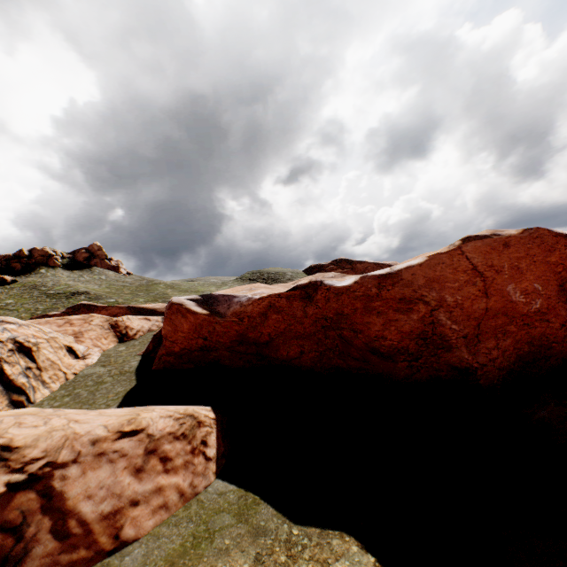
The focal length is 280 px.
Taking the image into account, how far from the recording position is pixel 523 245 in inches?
607

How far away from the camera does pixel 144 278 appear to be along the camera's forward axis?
66812 millimetres

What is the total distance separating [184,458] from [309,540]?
551 cm

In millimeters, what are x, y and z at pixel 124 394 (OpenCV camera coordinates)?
(-10316, 7213, 18391)

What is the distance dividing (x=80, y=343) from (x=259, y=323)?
18.7 m

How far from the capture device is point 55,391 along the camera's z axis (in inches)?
768

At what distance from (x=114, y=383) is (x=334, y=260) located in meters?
53.2

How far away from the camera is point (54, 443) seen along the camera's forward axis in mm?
10078

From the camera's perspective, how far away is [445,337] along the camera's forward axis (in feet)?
50.3

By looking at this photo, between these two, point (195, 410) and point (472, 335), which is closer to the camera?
point (195, 410)

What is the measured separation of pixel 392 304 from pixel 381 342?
2473 mm

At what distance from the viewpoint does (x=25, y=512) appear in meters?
8.55

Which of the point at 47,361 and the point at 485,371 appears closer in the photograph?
the point at 485,371

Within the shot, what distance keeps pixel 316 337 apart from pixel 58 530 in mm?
13941

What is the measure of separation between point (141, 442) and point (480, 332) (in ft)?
56.5

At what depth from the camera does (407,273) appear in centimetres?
1473

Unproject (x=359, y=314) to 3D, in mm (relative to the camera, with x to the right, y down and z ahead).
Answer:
(4333, 1749, 16219)

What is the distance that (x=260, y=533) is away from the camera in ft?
29.6

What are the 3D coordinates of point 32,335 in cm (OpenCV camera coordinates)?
(-1841, 380, 2078)

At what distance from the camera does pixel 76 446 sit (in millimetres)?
10227

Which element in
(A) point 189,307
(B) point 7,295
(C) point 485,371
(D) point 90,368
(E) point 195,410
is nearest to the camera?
(E) point 195,410

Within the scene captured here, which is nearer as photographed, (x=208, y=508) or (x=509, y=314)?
(x=208, y=508)

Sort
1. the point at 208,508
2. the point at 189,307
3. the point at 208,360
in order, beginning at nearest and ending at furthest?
the point at 208,508 → the point at 189,307 → the point at 208,360
